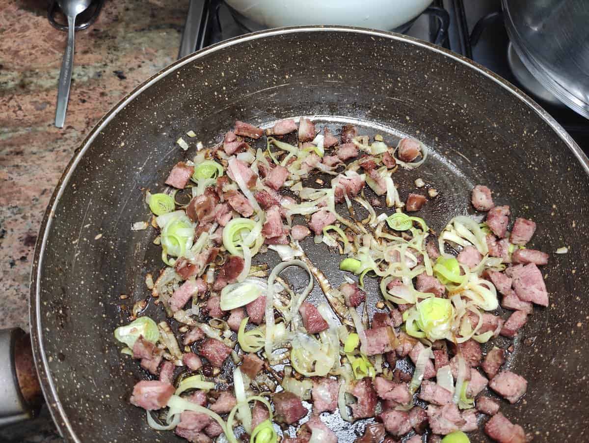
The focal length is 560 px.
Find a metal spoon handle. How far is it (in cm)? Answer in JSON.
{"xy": [66, 75], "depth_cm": 43.1}
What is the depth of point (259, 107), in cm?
41.1
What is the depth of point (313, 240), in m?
0.386
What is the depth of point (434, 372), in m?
0.352
